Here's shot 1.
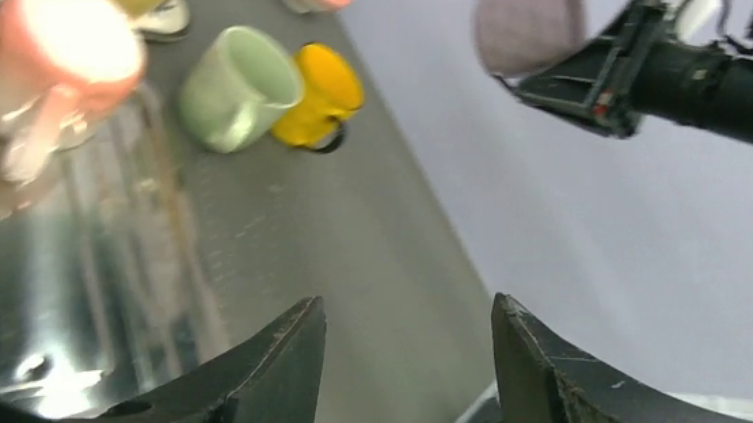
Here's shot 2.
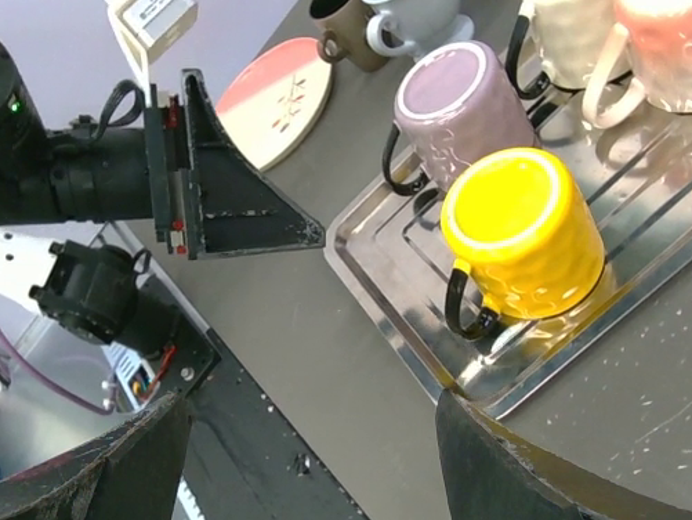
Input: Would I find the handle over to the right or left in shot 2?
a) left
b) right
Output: b
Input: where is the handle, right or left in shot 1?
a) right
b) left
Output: b
